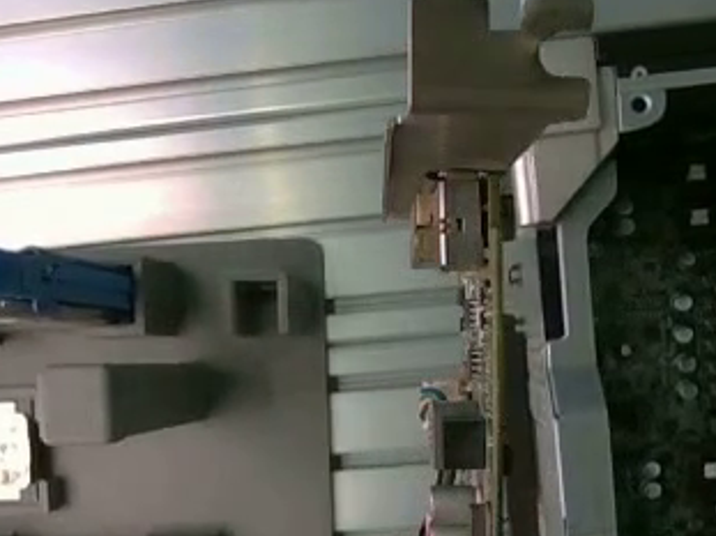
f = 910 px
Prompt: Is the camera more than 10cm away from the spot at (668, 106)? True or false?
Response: True

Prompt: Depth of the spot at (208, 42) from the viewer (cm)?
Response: 48.8cm or so.

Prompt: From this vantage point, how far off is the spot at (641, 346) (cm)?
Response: Depth: 42.3cm.

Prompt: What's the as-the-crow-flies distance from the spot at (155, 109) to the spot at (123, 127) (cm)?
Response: Roughly 2.0cm in a straight line.

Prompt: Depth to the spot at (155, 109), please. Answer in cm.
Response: Its depth is about 48.9cm.

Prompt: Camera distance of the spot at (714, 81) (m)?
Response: Roughly 0.284m from the viewpoint.

